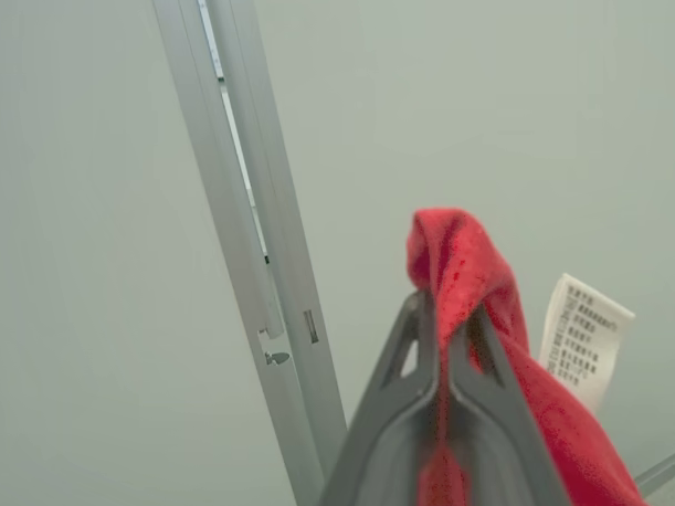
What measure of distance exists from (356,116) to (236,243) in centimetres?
16.0

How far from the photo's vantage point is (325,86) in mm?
501

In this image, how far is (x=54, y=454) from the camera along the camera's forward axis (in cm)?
47.1

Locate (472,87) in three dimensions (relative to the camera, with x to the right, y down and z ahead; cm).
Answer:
(13.8, -17.0, 54.6)

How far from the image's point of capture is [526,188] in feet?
1.920

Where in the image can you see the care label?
[586,338]

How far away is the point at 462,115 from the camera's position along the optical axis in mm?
547

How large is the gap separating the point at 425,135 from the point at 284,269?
0.192m

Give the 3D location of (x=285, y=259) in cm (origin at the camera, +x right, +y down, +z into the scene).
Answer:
(-4.6, 0.5, 51.0)

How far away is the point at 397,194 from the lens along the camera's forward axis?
1.770 feet

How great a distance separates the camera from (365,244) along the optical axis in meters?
0.538

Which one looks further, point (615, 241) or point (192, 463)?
point (615, 241)

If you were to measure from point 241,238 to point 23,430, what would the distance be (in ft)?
0.750

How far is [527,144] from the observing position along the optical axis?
577mm

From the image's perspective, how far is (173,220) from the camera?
47.0 centimetres

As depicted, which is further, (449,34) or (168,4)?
(449,34)

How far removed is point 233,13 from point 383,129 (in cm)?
16.0

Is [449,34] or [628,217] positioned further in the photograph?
[628,217]
